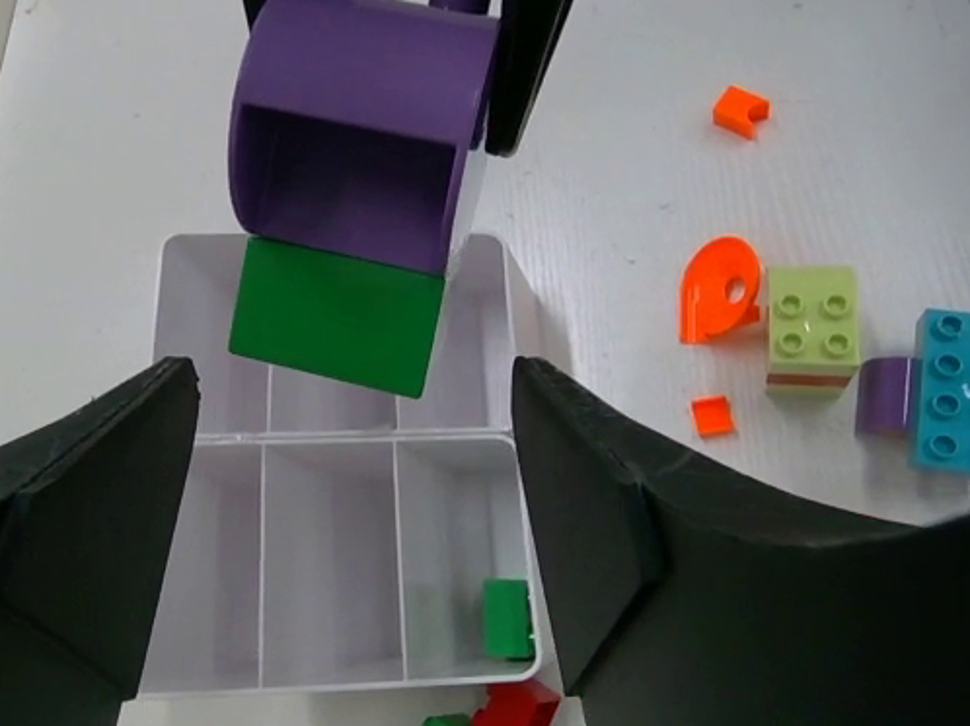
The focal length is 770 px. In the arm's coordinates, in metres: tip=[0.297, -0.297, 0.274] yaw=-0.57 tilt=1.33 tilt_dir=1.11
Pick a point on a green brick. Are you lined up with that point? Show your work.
Green brick: pixel (815, 329)
Going straight down, the gripper lands at: (347, 373)
Offset right in the image ≈ 0.106 m
Offset up in the image ≈ 0.061 m
Image right, in the arm's axes = (cos(yaw), sin(yaw)) = (cos(-0.57), sin(-0.57)) = (0.842, -0.540)
Image up, in the arm's axes = (-sin(yaw), cos(yaw)) = (0.540, 0.842)
Move = offset right * image right + offset up * image up = 0.106 * (0.842, -0.540) + 0.061 * (0.540, 0.842) = (0.122, -0.006) m
Goal = tip + move = (0.297, -0.297) + (0.122, -0.006) = (0.419, -0.303) m
Distance to move = sqrt(0.122^2 + (-0.006)^2) = 0.122 m
Lined up (within 0.02 m)? 0.122 >= 0.02, so no
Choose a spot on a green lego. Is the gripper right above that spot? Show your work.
Green lego: pixel (326, 314)
Going straight down, the gripper lands at: (347, 373)
Offset right in the image ≈ 0.013 m, ignoring height (the point only appears left of the landing spot because of the viewpoint)
Offset up in the image ≈ -0.001 m
Image right, in the arm's axes = (cos(yaw), sin(yaw)) = (cos(-0.57), sin(-0.57)) = (0.842, -0.540)
Image up, in the arm's axes = (-sin(yaw), cos(yaw)) = (0.540, 0.842)
Move = offset right * image right + offset up * image up = 0.013 * (0.842, -0.540) + (-0.001) * (0.540, 0.842) = (0.010, -0.008) m
Goal = tip + move = (0.297, -0.297) + (0.010, -0.008) = (0.307, -0.305) m
Distance to move = sqrt(0.010^2 + (-0.008)^2) = 0.013 m
Lined up (within 0.02 m)? 0.013 < 0.02, so yes
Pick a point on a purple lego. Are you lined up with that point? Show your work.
Purple lego: pixel (357, 119)
Going straight down, the gripper lands at: (347, 373)
Offset right in the image ≈ 0.029 m
Offset up in the image ≈ 0.015 m
Image right, in the arm's axes = (cos(yaw), sin(yaw)) = (cos(-0.57), sin(-0.57)) = (0.842, -0.540)
Image up, in the arm's axes = (-sin(yaw), cos(yaw)) = (0.540, 0.842)
Move = offset right * image right + offset up * image up = 0.029 * (0.842, -0.540) + 0.015 * (0.540, 0.842) = (0.033, -0.003) m
Goal = tip + move = (0.297, -0.297) + (0.033, -0.003) = (0.330, -0.300) m
Distance to move = sqrt(0.033^2 + (-0.003)^2) = 0.033 m
Lined up (within 0.02 m)? 0.033 >= 0.02, so no
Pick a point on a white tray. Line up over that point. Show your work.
White tray: pixel (347, 518)
Going straight down, the gripper lands at: (347, 373)
Offset right in the image ≈ -0.111 m
Offset up in the image ≈ 0.005 m, ignoring height (the point only appears below the landing spot because of the viewpoint)
Image right, in the arm's axes = (cos(yaw), sin(yaw)) = (cos(-0.57), sin(-0.57)) = (0.842, -0.540)
Image up, in the arm's axes = (-sin(yaw), cos(yaw)) = (0.540, 0.842)
Move = offset right * image right + offset up * image up = -0.111 * (0.842, -0.540) + 0.005 * (0.540, 0.842) = (-0.091, 0.064) m
Goal = tip + move = (0.297, -0.297) + (-0.091, 0.064) = (0.206, -0.233) m
Distance to move = sqrt((-0.091)^2 + 0.064^2) = 0.111 m
Already lined up (within 0.02 m)? 0.111 >= 0.02, so no
